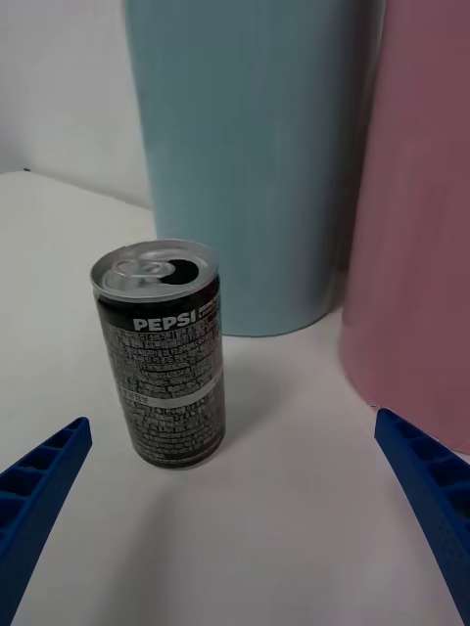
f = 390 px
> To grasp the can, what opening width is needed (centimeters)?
About 4.9 centimetres across.
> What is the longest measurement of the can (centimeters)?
around 11.4 centimetres
